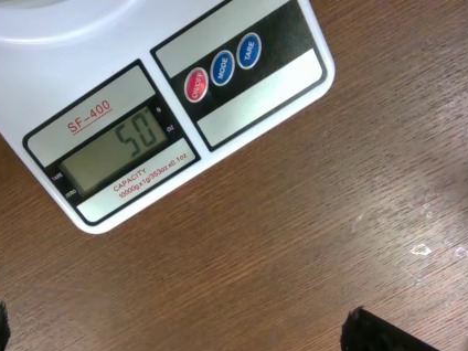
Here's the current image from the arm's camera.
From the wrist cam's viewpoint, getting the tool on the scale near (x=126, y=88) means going up.
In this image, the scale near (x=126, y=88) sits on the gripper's left.
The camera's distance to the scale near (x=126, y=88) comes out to seventeen centimetres.
